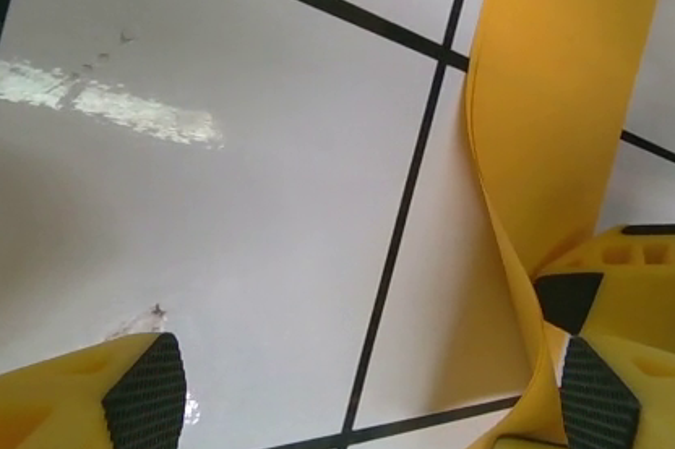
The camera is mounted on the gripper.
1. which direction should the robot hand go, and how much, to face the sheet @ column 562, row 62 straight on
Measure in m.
Just 0.060 m to the right and 0.002 m up.
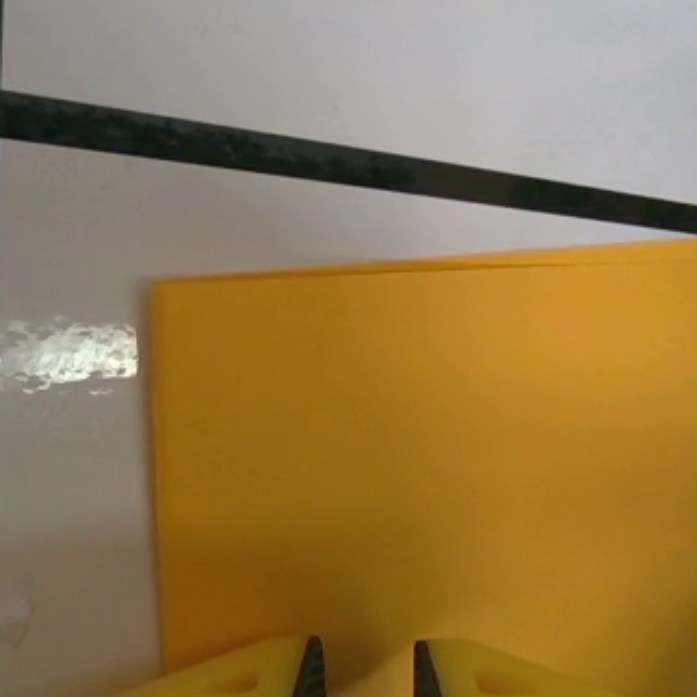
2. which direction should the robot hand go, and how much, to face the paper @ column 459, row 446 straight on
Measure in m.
Just 0.011 m to the right and 0.018 m up.
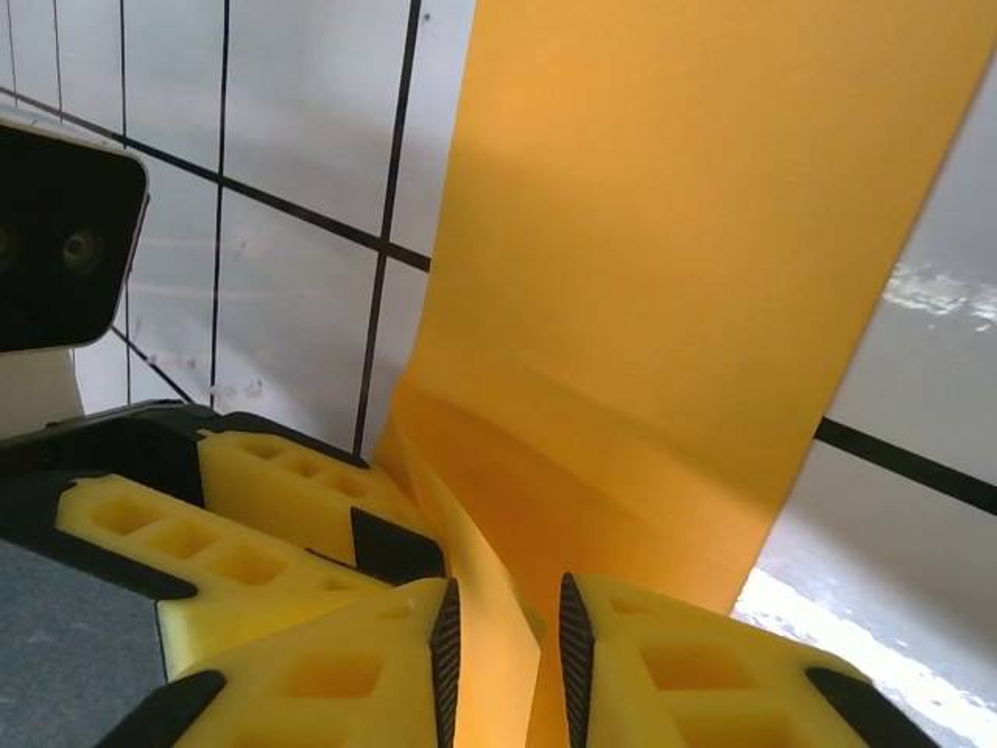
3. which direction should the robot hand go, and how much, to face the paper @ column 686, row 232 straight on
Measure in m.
Just 0.031 m to the right and 0.047 m up.
